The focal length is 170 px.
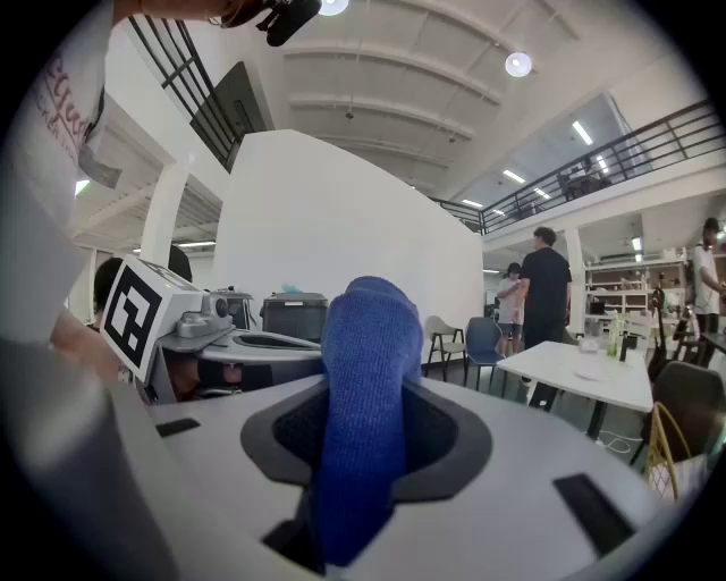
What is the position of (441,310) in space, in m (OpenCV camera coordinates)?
(1.062, 0.275, 2.301)

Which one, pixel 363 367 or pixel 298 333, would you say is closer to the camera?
pixel 363 367

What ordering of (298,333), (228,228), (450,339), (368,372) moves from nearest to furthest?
(368,372) → (298,333) → (228,228) → (450,339)

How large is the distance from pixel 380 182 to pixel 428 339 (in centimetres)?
231.8

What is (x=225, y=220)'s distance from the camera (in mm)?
1725

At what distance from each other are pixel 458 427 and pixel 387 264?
2120 mm

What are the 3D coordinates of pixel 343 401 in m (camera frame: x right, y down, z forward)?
(-0.013, 0.058, 0.081)

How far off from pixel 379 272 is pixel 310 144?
2159 mm

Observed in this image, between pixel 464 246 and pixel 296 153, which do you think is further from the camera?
pixel 464 246

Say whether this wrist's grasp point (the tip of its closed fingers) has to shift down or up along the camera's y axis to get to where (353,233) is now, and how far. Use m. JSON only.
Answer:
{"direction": "up", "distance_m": 0.771}

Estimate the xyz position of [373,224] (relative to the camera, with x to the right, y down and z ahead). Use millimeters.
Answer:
(90, -862, 2120)

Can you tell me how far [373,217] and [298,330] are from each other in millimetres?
1664

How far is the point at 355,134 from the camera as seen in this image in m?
4.399

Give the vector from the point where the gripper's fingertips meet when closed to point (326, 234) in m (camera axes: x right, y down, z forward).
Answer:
(-0.487, -0.742, 1.888)

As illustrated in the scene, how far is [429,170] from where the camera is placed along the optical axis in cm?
571.0

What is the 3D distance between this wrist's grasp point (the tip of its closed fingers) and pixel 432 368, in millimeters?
2590

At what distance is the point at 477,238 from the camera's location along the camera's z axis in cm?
249.0

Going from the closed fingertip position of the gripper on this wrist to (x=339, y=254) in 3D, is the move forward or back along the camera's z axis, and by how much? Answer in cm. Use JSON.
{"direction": "forward", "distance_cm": 191.2}

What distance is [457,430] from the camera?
0.068m

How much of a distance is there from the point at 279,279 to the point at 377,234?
1.316 metres

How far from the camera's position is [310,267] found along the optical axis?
1.940 m

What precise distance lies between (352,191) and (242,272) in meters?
1.726

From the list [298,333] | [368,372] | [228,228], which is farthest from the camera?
[228,228]

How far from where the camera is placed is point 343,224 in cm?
204.1

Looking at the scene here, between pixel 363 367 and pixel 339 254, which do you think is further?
pixel 339 254

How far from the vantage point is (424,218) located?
229.1 centimetres

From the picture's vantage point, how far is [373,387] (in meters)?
0.080
